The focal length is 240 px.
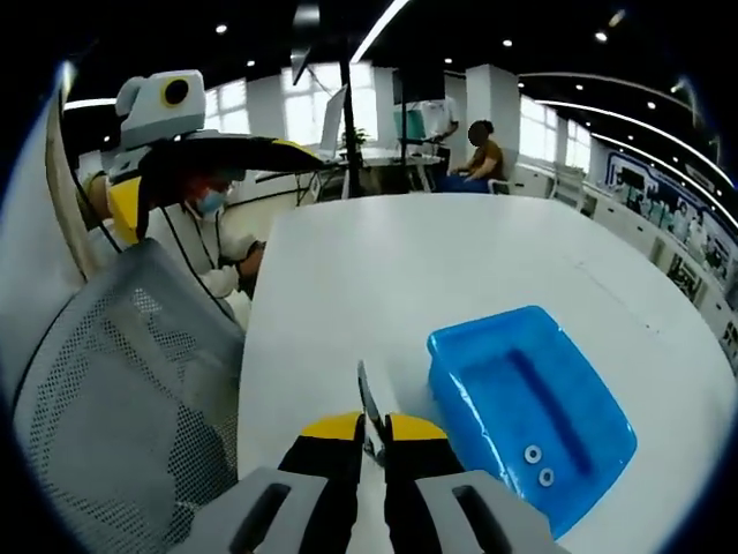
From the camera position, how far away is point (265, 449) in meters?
0.144

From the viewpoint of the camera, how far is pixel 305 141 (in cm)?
330.4

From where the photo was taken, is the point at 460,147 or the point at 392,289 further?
the point at 460,147

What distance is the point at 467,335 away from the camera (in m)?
0.175

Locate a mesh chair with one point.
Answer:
(117, 394)

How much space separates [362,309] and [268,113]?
425.6 cm

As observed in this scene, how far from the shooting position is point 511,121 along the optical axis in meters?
2.685

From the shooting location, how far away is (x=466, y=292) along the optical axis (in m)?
0.292

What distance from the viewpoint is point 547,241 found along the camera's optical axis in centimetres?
43.1

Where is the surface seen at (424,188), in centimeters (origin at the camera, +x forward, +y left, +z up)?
(214.0, -50.4, 102.6)

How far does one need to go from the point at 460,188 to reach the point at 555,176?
1.482m

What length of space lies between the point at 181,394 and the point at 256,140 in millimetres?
228

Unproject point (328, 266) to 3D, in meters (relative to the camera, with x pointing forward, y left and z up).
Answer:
(0.352, 0.065, 0.043)

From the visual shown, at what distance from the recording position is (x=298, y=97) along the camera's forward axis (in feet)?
9.221

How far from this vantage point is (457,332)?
0.560 ft

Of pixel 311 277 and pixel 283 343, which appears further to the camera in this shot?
pixel 311 277

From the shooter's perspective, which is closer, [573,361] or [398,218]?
[573,361]

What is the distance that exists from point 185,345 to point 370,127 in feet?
14.334
